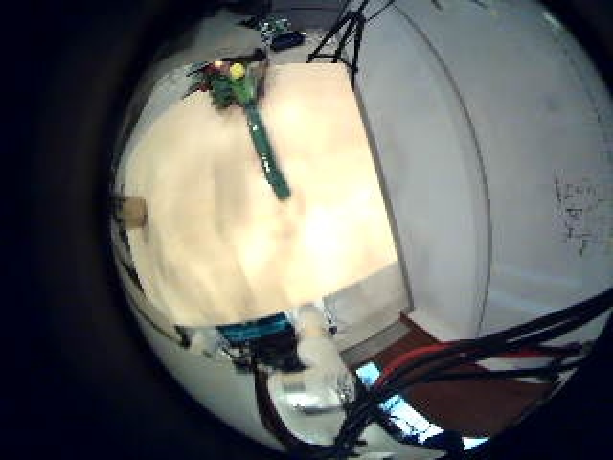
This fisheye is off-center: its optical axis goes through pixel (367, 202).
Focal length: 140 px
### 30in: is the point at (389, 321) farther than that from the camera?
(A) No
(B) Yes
B

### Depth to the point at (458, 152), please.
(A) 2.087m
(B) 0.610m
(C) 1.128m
B

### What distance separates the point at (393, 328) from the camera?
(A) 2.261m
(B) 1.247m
B

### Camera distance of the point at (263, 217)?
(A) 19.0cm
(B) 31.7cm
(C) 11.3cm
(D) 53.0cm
B

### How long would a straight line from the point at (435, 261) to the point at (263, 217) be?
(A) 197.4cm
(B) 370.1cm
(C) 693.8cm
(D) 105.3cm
D

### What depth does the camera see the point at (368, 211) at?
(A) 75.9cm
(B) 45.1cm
B

